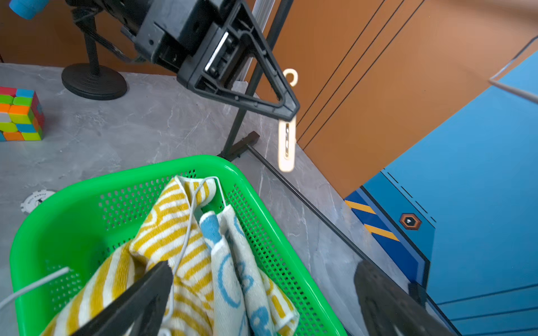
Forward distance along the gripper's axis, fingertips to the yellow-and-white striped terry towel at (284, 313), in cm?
8.6cm
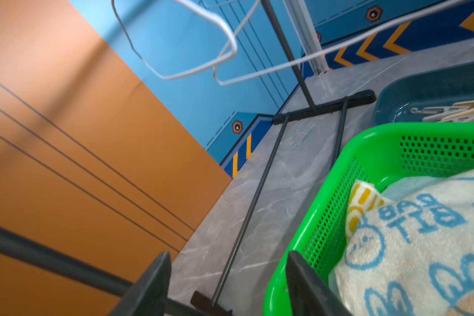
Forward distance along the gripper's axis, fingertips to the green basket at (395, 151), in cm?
23.8cm
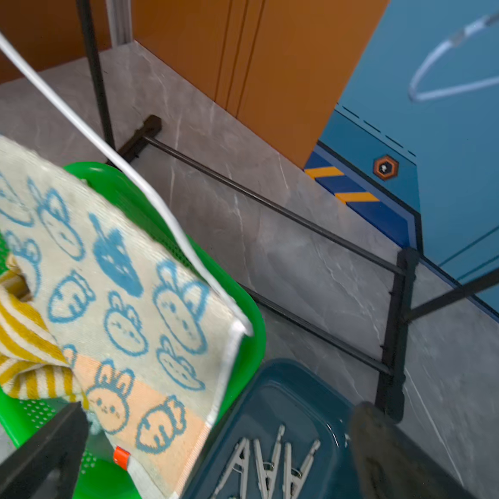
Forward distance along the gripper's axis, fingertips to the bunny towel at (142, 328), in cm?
9.9cm
